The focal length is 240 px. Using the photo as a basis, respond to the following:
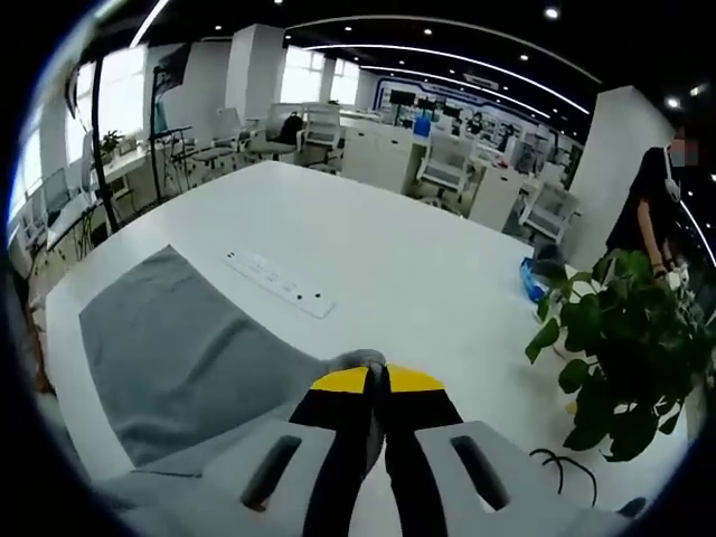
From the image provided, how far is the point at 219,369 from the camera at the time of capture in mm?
264

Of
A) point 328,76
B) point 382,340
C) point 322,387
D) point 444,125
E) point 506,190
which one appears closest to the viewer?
point 322,387

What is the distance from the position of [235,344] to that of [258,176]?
752 millimetres

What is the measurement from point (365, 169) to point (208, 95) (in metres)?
3.699

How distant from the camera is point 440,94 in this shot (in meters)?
5.126

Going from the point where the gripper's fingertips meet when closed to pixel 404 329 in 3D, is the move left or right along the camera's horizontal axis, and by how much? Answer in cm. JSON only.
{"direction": "right", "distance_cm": 4.7}

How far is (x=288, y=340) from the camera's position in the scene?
334 mm

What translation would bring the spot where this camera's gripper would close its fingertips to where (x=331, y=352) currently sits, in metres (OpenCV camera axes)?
(-0.069, 0.082, 0.205)

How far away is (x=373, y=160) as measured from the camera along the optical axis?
8.228 ft

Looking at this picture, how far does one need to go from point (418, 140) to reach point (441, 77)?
4533 millimetres

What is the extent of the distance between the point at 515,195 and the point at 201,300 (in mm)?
2620

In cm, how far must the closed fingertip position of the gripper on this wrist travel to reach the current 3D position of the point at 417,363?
24.5

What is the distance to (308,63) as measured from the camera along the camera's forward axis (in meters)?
4.115

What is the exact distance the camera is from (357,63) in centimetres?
516.1

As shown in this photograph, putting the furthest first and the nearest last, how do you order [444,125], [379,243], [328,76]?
[328,76]
[444,125]
[379,243]

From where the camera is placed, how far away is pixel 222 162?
3.041 metres

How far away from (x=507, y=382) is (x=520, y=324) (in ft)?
0.528

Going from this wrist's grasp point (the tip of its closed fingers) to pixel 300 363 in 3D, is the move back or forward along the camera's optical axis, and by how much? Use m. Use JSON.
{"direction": "forward", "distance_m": 0.181}

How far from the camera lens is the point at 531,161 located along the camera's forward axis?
2356mm

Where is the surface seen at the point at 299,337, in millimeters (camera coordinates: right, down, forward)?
(-111, 118, 343)

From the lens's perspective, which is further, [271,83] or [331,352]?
[271,83]

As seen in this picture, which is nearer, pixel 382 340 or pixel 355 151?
pixel 382 340

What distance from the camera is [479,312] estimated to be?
44.8 cm

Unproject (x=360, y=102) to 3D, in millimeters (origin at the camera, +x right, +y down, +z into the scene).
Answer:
(-277, -4561, 5668)

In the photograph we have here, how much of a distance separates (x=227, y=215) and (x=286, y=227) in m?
0.201

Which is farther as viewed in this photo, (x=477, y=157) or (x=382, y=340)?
(x=477, y=157)

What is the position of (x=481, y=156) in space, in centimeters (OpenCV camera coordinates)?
(131.3, -124.8, 237.9)
